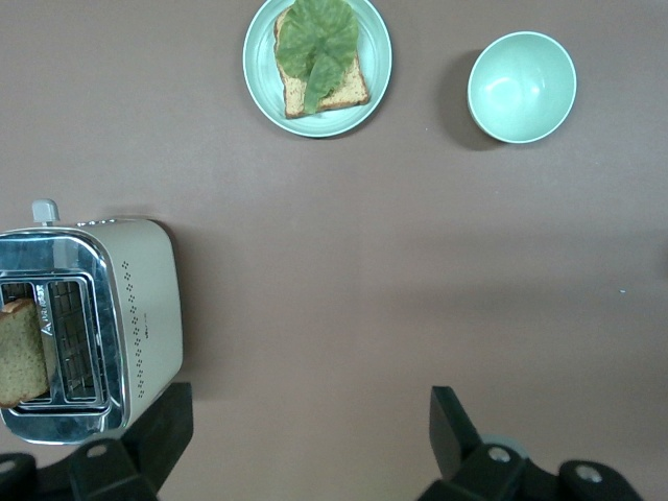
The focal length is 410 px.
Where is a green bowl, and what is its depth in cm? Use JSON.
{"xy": [523, 82], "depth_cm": 54.1}
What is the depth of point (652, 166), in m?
0.57
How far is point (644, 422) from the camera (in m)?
0.62
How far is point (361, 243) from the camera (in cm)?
59.6
